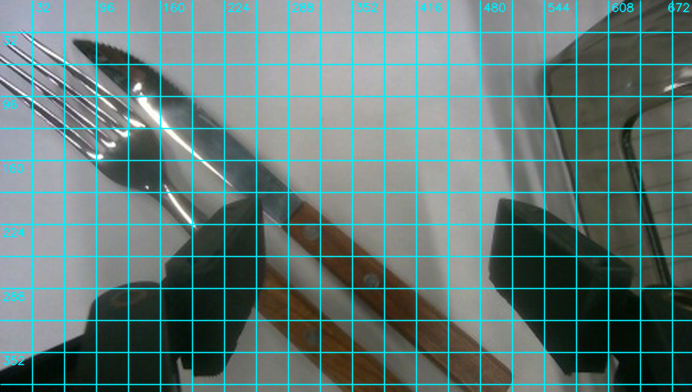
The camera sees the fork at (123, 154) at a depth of 13.4 cm.
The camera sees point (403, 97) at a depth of 14.2 cm.
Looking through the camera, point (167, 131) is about 13.6 cm away.
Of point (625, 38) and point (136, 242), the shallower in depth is point (625, 38).
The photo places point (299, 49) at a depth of 14.1 cm.
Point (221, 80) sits 13.9 cm from the camera.
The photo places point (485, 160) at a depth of 14.1 cm.
